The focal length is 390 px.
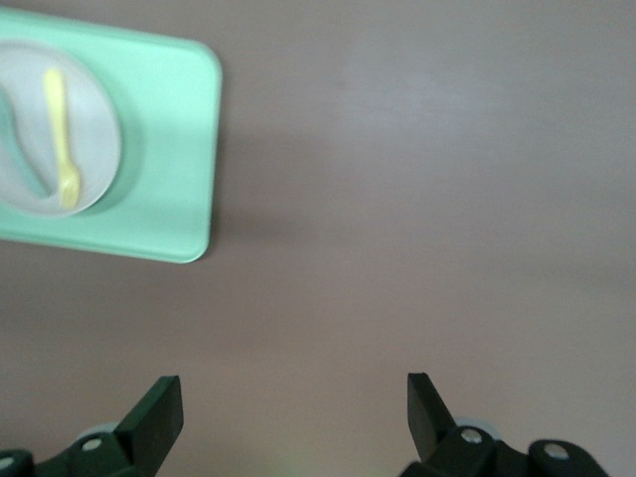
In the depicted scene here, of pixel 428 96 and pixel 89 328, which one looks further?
pixel 89 328

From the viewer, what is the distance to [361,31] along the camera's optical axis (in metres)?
0.426

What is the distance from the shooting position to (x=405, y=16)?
42.0 centimetres

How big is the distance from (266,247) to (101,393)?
352mm

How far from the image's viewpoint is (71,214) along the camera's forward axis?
0.480 meters

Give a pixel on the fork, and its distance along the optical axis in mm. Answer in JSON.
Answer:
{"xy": [62, 149], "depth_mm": 464}

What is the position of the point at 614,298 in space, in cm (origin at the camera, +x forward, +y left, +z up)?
(52.0, -40.2, -8.0)

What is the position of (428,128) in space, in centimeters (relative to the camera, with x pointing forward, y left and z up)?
(45.6, -12.9, 13.3)

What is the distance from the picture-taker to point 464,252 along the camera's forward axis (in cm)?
50.3

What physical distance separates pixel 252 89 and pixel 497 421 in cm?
59.0

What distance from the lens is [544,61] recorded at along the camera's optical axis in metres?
0.432

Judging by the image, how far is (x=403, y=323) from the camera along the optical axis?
0.536 metres

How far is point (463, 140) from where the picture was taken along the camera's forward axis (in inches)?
18.10

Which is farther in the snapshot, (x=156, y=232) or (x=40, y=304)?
(x=40, y=304)

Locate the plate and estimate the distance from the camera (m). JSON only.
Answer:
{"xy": [94, 149], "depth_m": 0.467}

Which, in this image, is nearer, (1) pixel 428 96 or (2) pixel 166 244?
(1) pixel 428 96

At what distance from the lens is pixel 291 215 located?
1.612 feet

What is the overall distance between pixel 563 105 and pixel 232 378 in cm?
56.5

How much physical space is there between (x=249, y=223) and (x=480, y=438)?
42.3 centimetres
